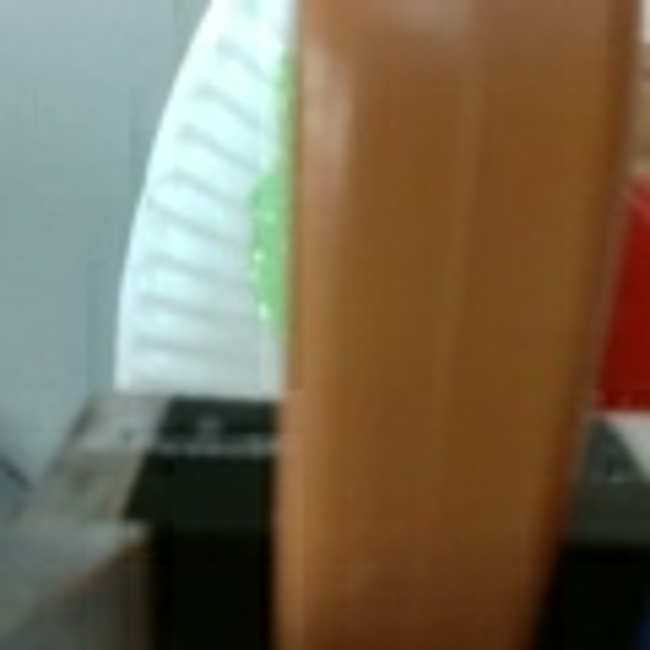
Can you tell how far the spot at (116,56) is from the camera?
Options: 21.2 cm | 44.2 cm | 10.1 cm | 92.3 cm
21.2 cm
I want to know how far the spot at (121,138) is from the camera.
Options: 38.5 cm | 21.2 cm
21.2 cm
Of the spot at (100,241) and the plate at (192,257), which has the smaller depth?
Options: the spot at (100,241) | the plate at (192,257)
the plate at (192,257)
